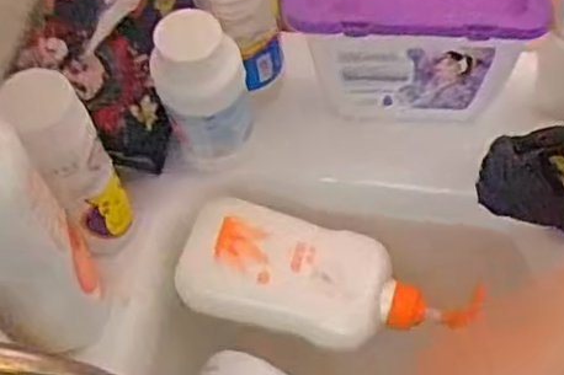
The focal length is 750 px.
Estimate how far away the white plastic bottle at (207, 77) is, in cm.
52.4
